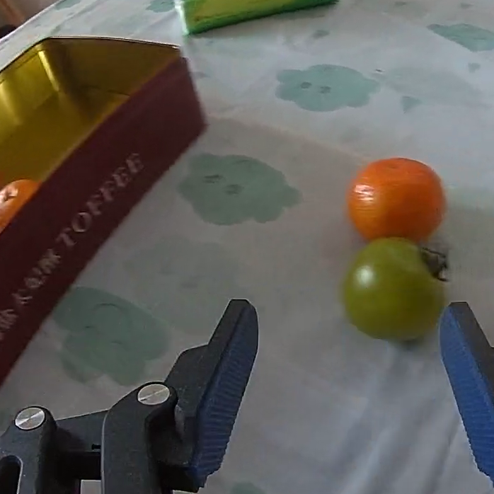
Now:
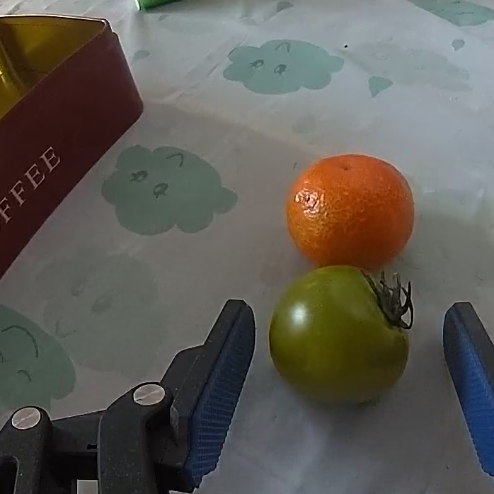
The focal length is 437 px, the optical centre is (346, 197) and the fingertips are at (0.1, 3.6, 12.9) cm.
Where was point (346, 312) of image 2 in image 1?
[403, 268]
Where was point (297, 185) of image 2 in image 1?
[355, 181]
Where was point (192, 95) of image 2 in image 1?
[249, 112]
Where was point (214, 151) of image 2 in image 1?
[275, 158]
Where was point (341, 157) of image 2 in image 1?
[388, 160]
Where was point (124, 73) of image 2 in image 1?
[193, 93]
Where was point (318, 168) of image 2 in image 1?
[371, 168]
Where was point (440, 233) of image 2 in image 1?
[464, 220]
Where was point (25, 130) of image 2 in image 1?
[112, 139]
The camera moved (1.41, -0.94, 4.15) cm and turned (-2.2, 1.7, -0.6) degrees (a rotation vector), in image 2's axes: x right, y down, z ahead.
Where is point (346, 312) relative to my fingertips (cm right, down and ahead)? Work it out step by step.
Match in image 1: (403, 268)
Lens distortion: small
Without the rotation = (403, 268) rotated by (2.2, -1.7, 0.6) degrees = (389, 251)
Disparity in y = 251 - 312 = -61 px
Pixels from centre = 251 - 197 = 54 px
Depth = (focal length * move down - pixels from centre * move ahead) / disparity = (437 * (-0.94) - 54 * 4.15) / (-61) = (-410.78 - 224.1) / (-61) = -634.88 / (-61) = 10.4 cm
Right of the camera = (x - centre x) * depth / focal length = (346 - 346) * 10.4 / 437 = 0.0 cm
Down from the camera = (y - centre y) * depth / focal length = (312 - 197) * 10.4 / 437 = 2.7 cm
From the fingertips = (right, down, depth) - fingertips = (0.0, 2.7, 10.4) - (0.1, 3.6, 12.9) = (-0.1, -0.9, -2.5) cm
Between the fingers? maybe
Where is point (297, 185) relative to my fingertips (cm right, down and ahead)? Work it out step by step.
Match in image 1: (355, 181)
Lens distortion: small
Without the rotation = (355, 181) rotated by (2.2, -1.7, 0.6) degrees = (342, 164)
Disparity in x = 342 - 297 = 45 px
Pixels from centre = 342 - 346 = -4 px
Depth = (focal length * move right - pixels from centre * move ahead) / disparity = (437 * 1.41 - (-4) * 4.15) / 45 = (616.17 - (-16.6)) / 45 = 632.77 / 45 = 14.1 cm
Right of the camera = (x - centre x) * depth / focal length = (297 - 346) * 14.1 / 437 = -1.6 cm
Down from the camera = (y - centre y) * depth / focal length = (185 - 197) * 14.1 / 437 = -0.4 cm
From the fingertips = (right, down, depth) - fingertips = (-1.6, -0.4, 14.1) - (0.1, 3.6, 12.9) = (-1.7, -4.0, 1.2) cm
Between the fingers? no
